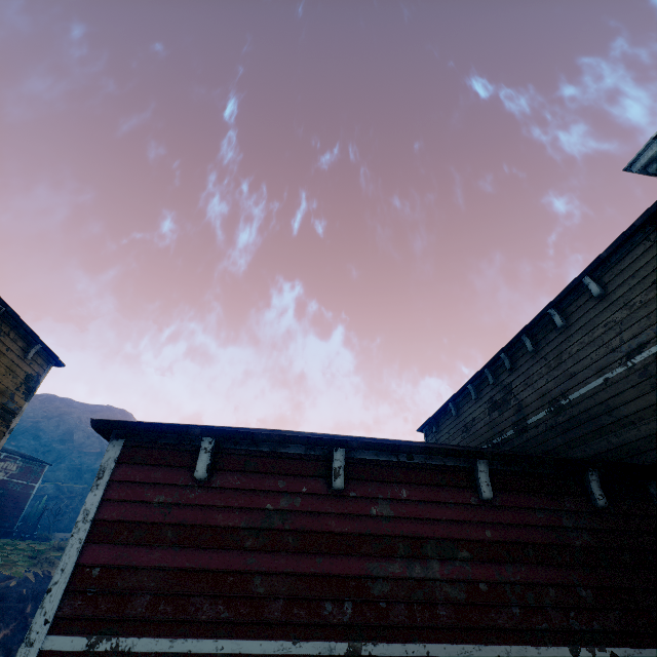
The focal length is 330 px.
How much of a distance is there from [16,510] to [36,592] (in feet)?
60.1

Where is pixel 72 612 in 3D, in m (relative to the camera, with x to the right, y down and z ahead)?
(-2.61, 2.89, 3.34)

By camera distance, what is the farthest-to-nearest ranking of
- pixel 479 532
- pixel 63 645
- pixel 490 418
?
pixel 490 418 → pixel 479 532 → pixel 63 645

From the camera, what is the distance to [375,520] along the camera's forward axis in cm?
427

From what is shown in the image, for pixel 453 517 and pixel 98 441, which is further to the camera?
pixel 98 441

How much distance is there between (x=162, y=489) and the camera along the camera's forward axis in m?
4.11

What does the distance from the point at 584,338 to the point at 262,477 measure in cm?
737

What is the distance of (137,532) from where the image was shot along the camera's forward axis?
381cm

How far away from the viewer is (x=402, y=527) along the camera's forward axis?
4.27m

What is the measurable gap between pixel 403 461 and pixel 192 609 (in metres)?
3.03

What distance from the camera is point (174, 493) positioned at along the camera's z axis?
4.10 m

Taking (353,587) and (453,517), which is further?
(453,517)

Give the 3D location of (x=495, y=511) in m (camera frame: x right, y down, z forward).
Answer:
(2.31, 2.54, 4.56)

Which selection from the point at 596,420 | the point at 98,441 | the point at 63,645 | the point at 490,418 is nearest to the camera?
the point at 63,645

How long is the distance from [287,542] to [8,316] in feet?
33.5

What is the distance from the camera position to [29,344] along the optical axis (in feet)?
32.6

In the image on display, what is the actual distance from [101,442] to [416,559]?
79139 mm

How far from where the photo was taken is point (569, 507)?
473 cm

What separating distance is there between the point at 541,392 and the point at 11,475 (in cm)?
4602

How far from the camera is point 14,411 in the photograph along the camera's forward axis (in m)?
9.68

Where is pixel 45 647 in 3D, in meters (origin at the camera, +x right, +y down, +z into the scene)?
(-2.73, 3.08, 3.17)

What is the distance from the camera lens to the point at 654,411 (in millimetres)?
5723
